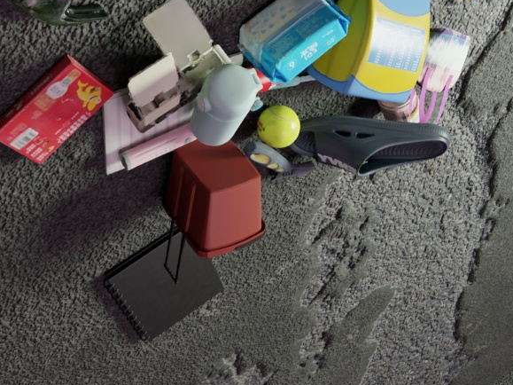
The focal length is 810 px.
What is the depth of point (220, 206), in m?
1.141
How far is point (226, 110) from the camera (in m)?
1.016
